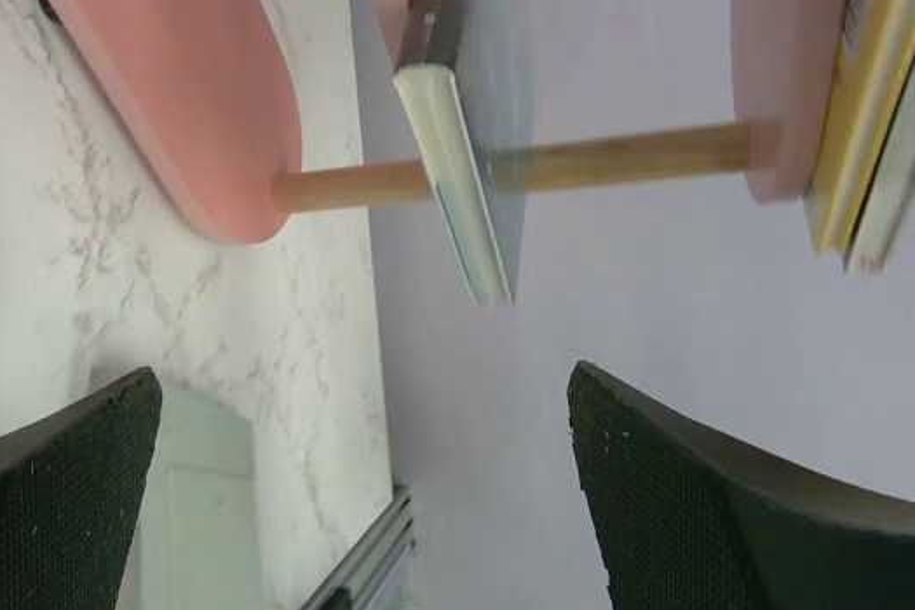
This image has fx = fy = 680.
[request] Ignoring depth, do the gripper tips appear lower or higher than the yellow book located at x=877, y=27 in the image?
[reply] lower
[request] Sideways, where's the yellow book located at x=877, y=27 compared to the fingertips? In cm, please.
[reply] right 17.8 centimeters
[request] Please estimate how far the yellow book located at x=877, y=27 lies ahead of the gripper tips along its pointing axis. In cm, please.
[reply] 13.9 centimeters
